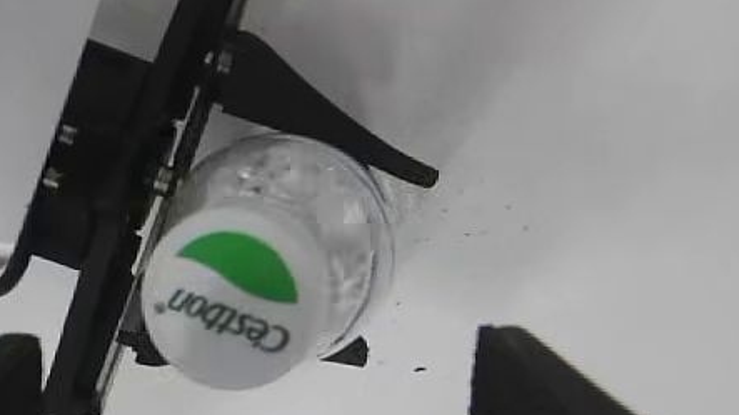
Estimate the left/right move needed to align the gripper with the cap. 0.5 centimetres to the left
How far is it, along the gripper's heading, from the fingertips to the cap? 1.9 centimetres
